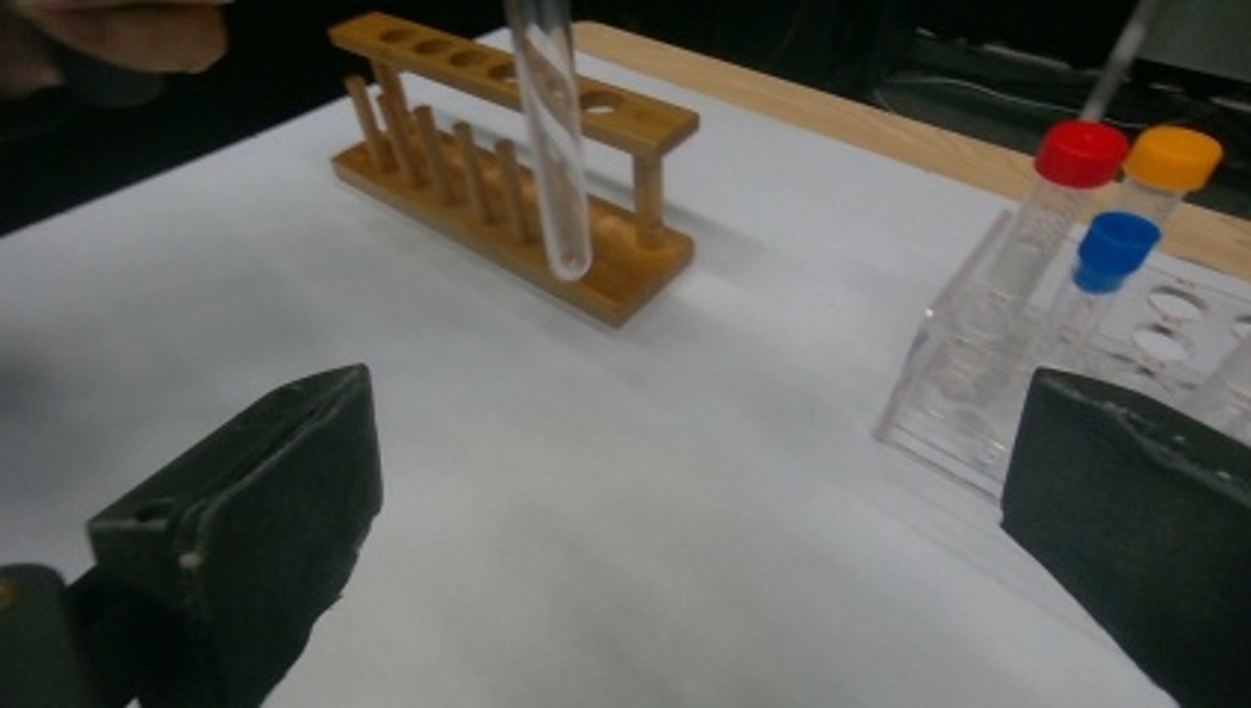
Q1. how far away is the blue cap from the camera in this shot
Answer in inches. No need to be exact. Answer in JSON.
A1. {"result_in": 7}

